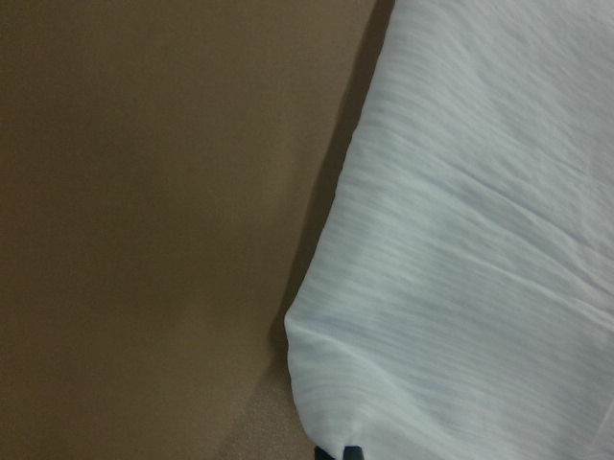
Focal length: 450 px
**Question:** pixel column 108, row 388 vs pixel column 606, row 387, which is further away
**Answer:** pixel column 606, row 387

**Question:** What's nearer the camera in this picture, pixel column 356, row 108 or pixel column 20, row 344?
**Answer:** pixel column 20, row 344

**Question:** Is pixel column 138, row 418 nearer than 3.3 inches to the camera or not?
**Answer:** No.

**Question:** Please estimate how far pixel column 366, row 340 lies from pixel column 138, row 418. Use inches. Roughly is fine.
**Answer:** 4

**Question:** what is distance of pixel column 289, row 105 to the camera
Use inches. Roughly is fine.
**Answer:** 7

